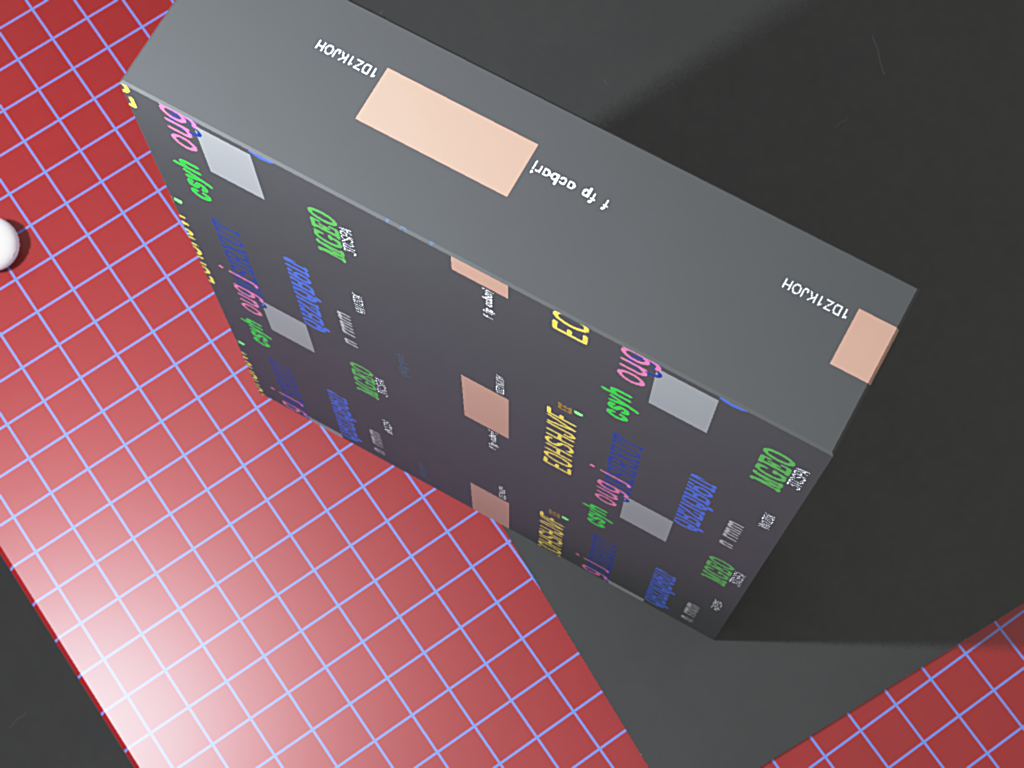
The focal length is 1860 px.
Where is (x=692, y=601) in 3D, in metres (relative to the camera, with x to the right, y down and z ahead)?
(0.069, 0.083, 0.714)

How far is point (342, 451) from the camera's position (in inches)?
30.84

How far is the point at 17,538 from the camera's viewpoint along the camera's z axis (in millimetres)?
772

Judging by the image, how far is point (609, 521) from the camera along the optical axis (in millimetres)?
667

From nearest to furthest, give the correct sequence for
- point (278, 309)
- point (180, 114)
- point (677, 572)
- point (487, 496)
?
1. point (180, 114)
2. point (278, 309)
3. point (677, 572)
4. point (487, 496)

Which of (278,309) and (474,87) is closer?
(474,87)

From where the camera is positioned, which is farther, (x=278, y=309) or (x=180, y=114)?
(x=278, y=309)

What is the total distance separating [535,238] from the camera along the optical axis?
49.3 centimetres

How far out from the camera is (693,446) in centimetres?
53.2

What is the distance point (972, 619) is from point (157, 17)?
44.4cm

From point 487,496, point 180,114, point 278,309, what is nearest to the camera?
point 180,114

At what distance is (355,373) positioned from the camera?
0.667 meters

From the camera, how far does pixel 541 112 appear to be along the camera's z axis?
1.651 feet

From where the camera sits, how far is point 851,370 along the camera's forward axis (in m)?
0.482

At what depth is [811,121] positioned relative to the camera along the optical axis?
826 millimetres

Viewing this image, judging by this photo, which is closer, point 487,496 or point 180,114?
point 180,114

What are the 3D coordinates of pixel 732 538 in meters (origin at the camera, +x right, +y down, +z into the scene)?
(0.071, 0.050, 0.600)

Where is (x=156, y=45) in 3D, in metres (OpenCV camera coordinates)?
(-0.097, -0.093, 0.509)

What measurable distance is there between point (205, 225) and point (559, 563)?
0.244m

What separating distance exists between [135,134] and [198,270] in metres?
0.071

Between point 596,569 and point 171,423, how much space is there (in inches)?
7.50

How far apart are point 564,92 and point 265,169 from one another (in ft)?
1.120

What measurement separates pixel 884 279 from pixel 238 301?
0.260 m
